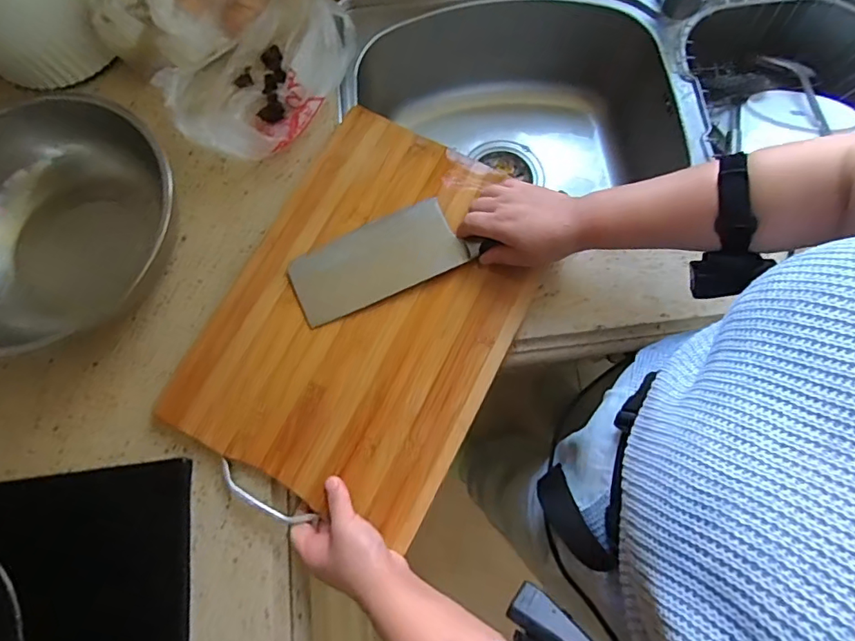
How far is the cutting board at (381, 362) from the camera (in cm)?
53.2
